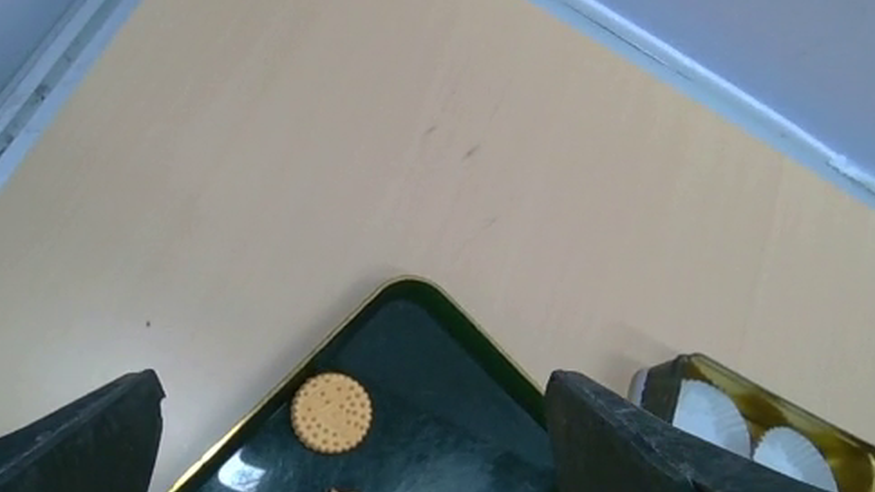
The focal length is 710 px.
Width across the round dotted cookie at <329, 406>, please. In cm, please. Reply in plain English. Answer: The width across the round dotted cookie at <329, 406> works out to 4.8 centimetres.
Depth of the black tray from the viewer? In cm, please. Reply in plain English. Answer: Along the camera's viewing axis, the black tray is 44.8 centimetres out.
